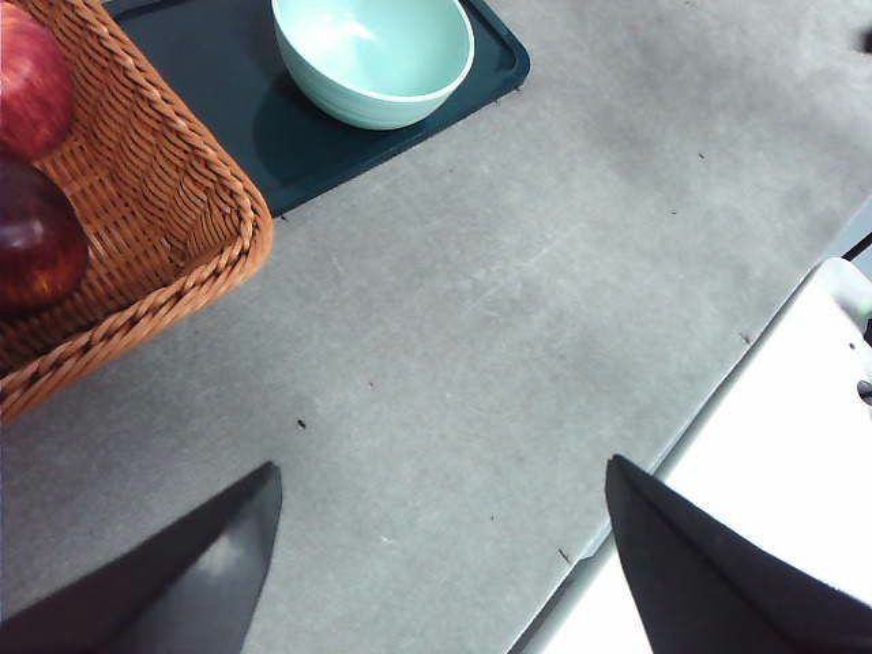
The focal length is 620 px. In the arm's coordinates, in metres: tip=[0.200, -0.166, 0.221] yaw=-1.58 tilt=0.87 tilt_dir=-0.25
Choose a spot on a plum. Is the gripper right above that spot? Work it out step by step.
Plum: pixel (34, 239)
Going straight down, the gripper lands at: (330, 579)
Offset right in the picture ≈ -0.136 m
Offset up in the picture ≈ 0.116 m
Picture right, in the arm's axes = (cos(yaw), sin(yaw)) = (cos(-1.58), sin(-1.58)) = (-0.009, -1.000)
Picture up, in the arm's axes = (-sin(yaw), cos(yaw)) = (1.000, -0.009)
Move = offset right × picture right + offset up × picture up = -0.136 × (-0.009, -1.000) + 0.116 × (1.000, -0.009) = (0.117, 0.135) m
Target = tip + move = (0.200, -0.166) + (0.117, 0.135) = (0.317, -0.031) m
Length of the move = √(0.117² + 0.135²) = 0.179 m
Lined up (within 0.02 m)? 0.179 ≥ 0.02, so no
